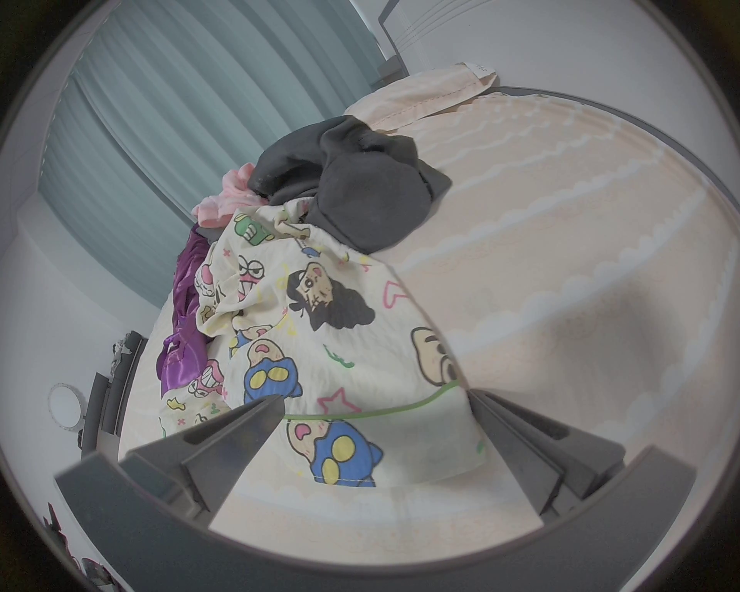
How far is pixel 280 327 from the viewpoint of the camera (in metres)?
0.147

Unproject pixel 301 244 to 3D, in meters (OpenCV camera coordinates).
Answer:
(-0.053, -0.040, 0.148)

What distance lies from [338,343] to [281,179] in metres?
0.165

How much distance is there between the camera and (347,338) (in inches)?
4.88

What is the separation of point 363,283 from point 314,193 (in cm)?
10.7

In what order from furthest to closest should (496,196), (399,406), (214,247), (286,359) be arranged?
(214,247), (496,196), (286,359), (399,406)

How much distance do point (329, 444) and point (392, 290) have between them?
108 mm

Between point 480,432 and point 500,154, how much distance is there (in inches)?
11.10

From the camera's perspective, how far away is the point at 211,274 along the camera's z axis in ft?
0.580

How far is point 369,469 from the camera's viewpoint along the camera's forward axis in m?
0.084

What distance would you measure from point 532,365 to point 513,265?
0.065 meters

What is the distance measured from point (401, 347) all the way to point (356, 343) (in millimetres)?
28

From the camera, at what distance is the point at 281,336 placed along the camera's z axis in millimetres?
143

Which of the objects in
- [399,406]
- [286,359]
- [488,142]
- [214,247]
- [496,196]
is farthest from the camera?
[488,142]

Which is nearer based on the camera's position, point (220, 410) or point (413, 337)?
point (413, 337)

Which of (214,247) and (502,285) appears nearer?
(502,285)

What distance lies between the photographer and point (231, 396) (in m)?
0.115

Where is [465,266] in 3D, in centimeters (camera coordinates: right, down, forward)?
(6.7, -2.1, 13.0)

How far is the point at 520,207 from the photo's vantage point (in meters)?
0.132

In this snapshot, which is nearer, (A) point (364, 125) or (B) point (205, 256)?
(A) point (364, 125)

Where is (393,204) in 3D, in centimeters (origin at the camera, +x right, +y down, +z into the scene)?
(2.0, -7.8, 15.9)

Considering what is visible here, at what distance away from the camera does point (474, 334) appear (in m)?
0.103

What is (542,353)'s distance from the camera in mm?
79
